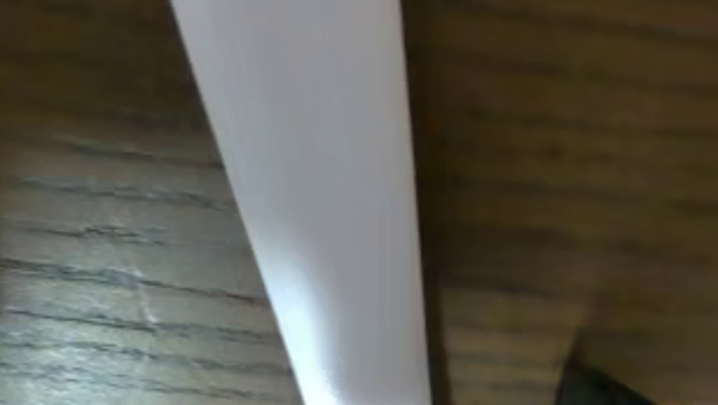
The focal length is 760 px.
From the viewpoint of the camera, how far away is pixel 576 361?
0.333 feet

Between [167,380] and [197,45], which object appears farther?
[167,380]

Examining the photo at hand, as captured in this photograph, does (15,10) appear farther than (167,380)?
No

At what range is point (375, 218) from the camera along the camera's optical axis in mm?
84

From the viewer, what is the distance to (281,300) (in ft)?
0.29

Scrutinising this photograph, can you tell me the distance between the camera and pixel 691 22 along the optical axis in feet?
0.28

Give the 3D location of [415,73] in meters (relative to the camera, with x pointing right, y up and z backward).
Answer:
(0.006, 0.014, -0.082)

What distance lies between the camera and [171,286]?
0.09 metres

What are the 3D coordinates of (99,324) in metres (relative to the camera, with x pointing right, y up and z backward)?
(-0.032, -0.015, -0.090)

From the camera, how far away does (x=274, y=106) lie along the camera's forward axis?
3.02 inches

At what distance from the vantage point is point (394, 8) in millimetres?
76

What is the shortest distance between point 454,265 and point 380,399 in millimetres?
18

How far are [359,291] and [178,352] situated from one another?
0.02 m

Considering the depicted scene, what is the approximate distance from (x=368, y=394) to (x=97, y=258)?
0.118 feet

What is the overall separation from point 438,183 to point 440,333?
20 millimetres

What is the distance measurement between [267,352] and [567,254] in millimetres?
37

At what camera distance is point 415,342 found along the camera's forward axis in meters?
0.09

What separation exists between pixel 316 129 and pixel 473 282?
2.9 centimetres

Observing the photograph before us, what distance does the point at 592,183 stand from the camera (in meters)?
0.09

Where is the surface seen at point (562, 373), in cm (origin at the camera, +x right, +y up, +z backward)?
(2.4, -2.1, -10.2)
